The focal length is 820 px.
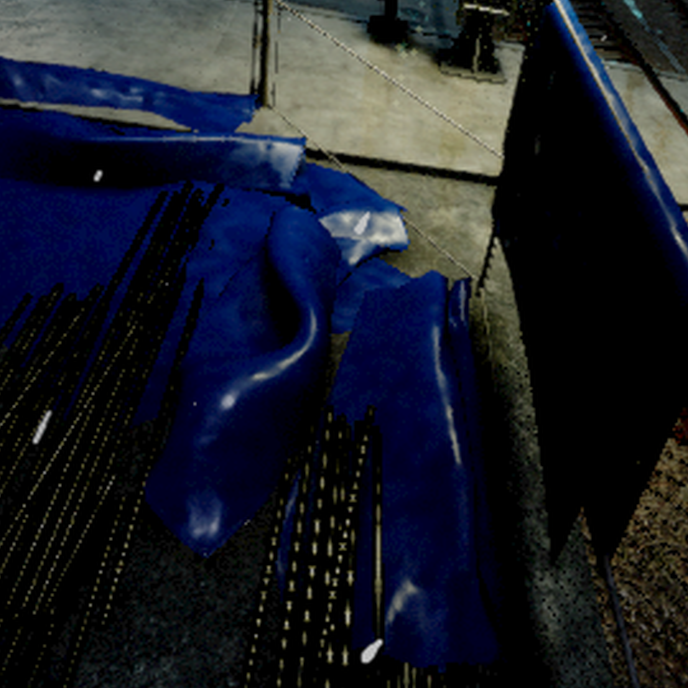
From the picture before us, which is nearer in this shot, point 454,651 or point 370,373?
point 454,651

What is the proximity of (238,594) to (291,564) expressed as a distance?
1.22ft

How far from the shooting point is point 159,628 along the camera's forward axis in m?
5.38

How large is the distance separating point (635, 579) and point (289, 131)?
6983 millimetres

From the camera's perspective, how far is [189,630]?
5373 millimetres

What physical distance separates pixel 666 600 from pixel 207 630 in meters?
3.03

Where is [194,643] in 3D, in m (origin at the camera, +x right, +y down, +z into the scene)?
(-0.82, 1.77, 5.31)

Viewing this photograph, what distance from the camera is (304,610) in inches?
205

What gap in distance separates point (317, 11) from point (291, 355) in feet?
31.3

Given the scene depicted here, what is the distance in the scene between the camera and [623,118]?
14.1 feet

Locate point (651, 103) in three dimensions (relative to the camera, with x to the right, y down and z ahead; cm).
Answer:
(522, -410, 1288)

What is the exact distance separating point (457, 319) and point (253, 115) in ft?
15.0

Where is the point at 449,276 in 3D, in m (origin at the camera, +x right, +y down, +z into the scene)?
(1.16, -0.73, 8.54)

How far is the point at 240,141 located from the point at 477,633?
19.9 feet

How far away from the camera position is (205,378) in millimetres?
6256

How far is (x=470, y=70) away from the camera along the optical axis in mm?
12734

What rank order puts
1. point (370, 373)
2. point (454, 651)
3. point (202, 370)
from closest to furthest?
point (454, 651) → point (202, 370) → point (370, 373)

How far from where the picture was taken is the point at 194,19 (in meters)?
13.0

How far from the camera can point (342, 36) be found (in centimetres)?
1328

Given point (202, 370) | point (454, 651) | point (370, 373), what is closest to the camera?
point (454, 651)

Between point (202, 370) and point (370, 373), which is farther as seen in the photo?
point (370, 373)

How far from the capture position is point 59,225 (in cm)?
843
